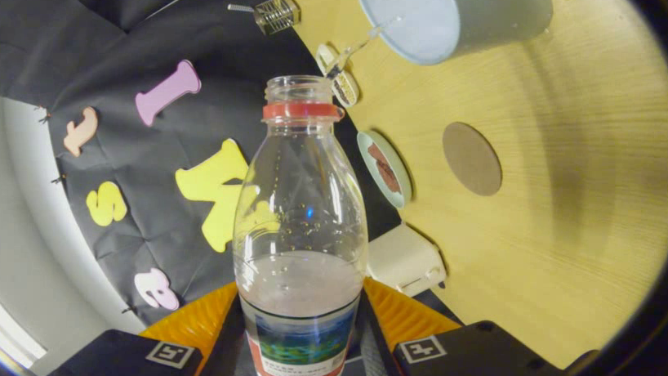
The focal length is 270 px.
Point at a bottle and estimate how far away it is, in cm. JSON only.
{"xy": [300, 226], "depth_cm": 9.6}
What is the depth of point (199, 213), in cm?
90.7
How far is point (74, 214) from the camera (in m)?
1.046
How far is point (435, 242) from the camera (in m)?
0.578
